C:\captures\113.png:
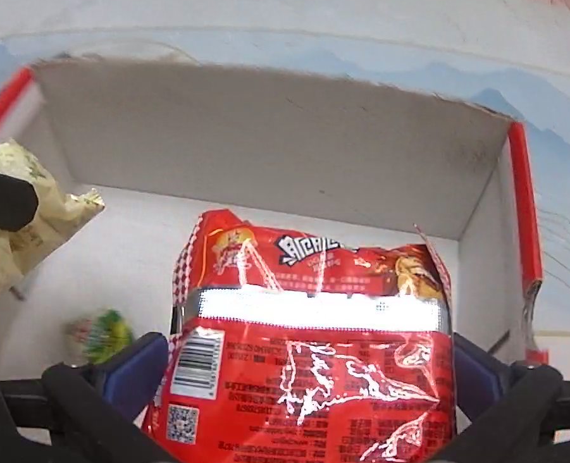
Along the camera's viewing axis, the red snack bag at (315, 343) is 5 in out.
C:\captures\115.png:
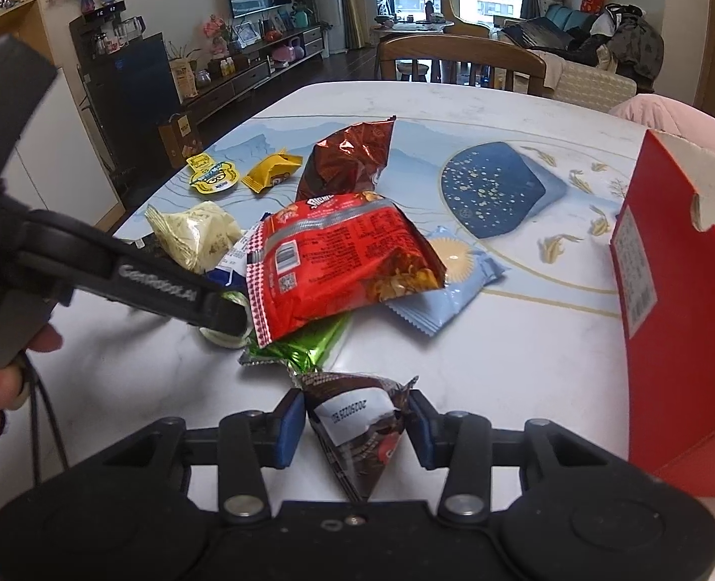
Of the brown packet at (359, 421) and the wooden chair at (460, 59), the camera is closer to the brown packet.
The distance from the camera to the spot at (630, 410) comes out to 6 in.
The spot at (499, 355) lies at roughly 8 in from the camera.
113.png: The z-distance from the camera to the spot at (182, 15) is 18 in.
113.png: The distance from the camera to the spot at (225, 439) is 4 in.
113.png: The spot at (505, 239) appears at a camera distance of 8 in.
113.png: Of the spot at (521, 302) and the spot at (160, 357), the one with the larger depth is the spot at (521, 302).
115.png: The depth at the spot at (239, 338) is 8 in.
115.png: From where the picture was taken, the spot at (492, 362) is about 8 in away.
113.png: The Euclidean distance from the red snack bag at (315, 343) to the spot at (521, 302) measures 4 in.
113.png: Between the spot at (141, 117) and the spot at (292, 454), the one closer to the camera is the spot at (292, 454).
